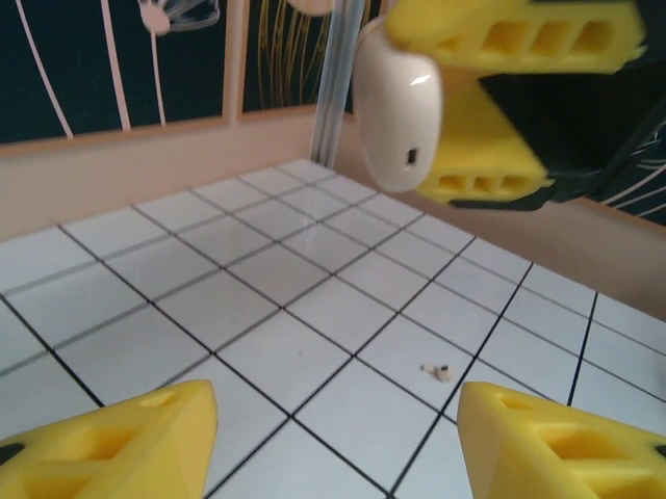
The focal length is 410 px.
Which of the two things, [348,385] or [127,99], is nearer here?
[348,385]

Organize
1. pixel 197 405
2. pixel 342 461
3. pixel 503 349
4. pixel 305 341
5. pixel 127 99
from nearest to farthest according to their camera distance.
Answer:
pixel 197 405 → pixel 342 461 → pixel 305 341 → pixel 503 349 → pixel 127 99

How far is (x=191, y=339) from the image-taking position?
40.7 cm

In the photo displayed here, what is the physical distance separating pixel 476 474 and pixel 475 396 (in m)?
0.015

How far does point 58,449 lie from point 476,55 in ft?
0.425

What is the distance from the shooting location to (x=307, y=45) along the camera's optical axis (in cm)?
74.9

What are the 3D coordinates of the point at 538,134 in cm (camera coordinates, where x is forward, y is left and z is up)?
(16.8, -8.5, 4.8)

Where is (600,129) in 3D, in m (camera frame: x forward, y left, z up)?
(0.153, -0.101, 0.046)

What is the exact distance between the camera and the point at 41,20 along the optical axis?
16.51 inches

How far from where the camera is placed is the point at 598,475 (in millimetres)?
57

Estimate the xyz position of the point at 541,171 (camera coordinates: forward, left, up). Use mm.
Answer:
(157, -81, 31)

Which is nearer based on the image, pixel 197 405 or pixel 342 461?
pixel 197 405

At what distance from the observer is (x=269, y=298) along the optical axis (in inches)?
18.89

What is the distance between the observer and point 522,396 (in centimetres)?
7.8

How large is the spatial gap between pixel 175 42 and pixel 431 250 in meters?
0.470

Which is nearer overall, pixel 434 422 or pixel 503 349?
pixel 434 422

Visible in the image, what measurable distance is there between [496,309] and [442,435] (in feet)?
0.763

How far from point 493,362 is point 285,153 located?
571 millimetres

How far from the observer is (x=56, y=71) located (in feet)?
1.475

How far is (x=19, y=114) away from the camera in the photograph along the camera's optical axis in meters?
0.440

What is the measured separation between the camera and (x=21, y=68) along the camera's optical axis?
423 millimetres

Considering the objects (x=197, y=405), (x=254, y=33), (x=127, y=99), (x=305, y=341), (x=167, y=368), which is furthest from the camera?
(x=254, y=33)

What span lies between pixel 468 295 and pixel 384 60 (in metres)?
0.489
